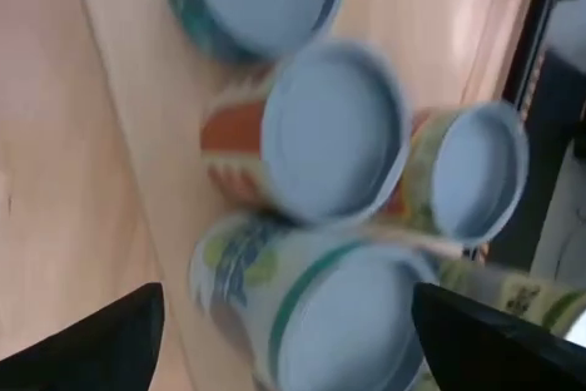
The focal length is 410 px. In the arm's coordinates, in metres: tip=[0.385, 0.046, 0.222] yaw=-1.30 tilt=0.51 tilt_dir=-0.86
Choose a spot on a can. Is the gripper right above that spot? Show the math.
Can: at (304, 130)
Spot straight below the gripper: (195, 243)
Gap right in the picture ≈ 0.024 m
Gap up in the picture ≈ 0.046 m
Picture right, in the arm's axes = (cos(yaw), sin(yaw)) = (cos(-1.30), sin(-1.30)) = (0.267, -0.964)
Picture up, in the arm's axes = (-sin(yaw), cos(yaw)) = (0.964, 0.267)
Move = gap right · picture right + gap up · picture up = 0.024 · (0.267, -0.964) + 0.046 · (0.964, 0.267) = (0.051, -0.011) m
New position = tip + move = (0.385, 0.046) + (0.051, -0.011) = (0.436, 0.035) m
Distance to move = √(0.051² + (-0.011)²) = 0.052 m
Lined up (within 0.02 m)? 0.052 ≥ 0.02, so no
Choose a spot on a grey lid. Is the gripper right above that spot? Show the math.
Grey lid: at (482, 157)
Spot straight below the gripper: (195, 243)
Gap right in the picture ≈ 0.126 m
Gap up in the picture ≈ 0.039 m
Picture right, in the arm's axes = (cos(yaw), sin(yaw)) = (cos(-1.30), sin(-1.30)) = (0.267, -0.964)
Picture up, in the arm's axes = (-sin(yaw), cos(yaw)) = (0.964, 0.267)
Move = gap right · picture right + gap up · picture up = 0.126 · (0.267, -0.964) + 0.039 · (0.964, 0.267) = (0.071, -0.111) m
New position = tip + move = (0.385, 0.046) + (0.071, -0.111) = (0.456, -0.065) m
Distance to move = √(0.071² + (-0.111)²) = 0.132 m
Lined up (within 0.02 m)? 0.132 ≥ 0.02, so no
